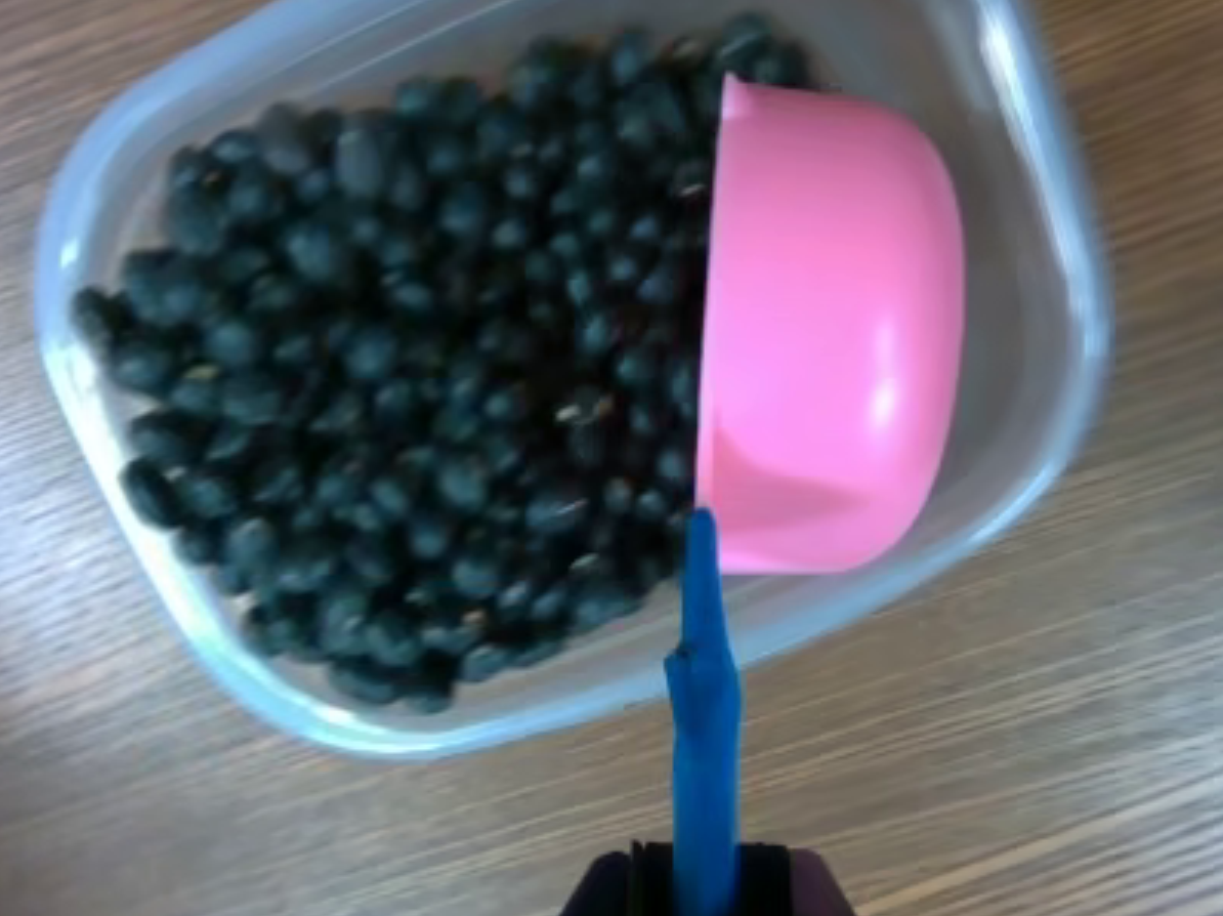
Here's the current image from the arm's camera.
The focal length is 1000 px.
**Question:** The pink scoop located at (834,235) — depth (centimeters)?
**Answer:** Somewhere near 12.7 cm.

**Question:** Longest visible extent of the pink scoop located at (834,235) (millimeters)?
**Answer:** close to 64 mm

